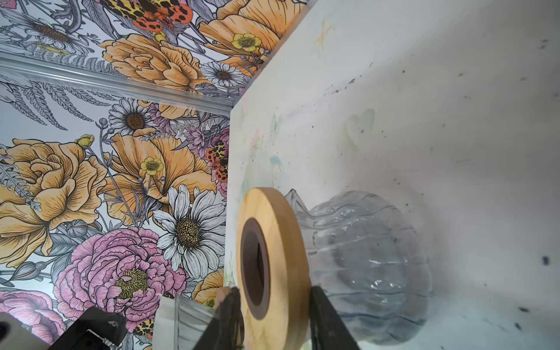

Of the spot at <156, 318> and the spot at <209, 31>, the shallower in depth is the spot at <156, 318>.
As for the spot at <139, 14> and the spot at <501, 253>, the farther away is the spot at <139, 14>.
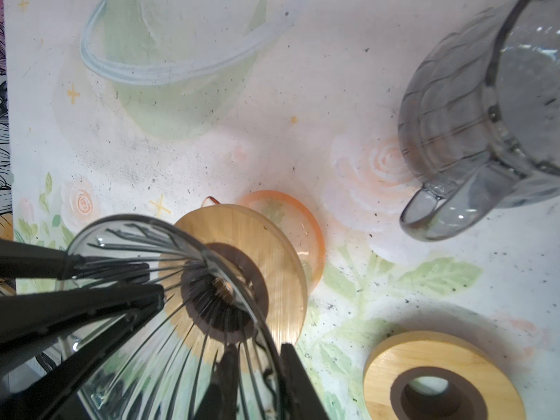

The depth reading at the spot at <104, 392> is 10.2 cm.
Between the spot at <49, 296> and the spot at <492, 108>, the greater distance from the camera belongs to the spot at <492, 108>.
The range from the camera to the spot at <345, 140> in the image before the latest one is 20.7 cm.
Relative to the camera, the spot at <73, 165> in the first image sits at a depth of 58.8 cm.
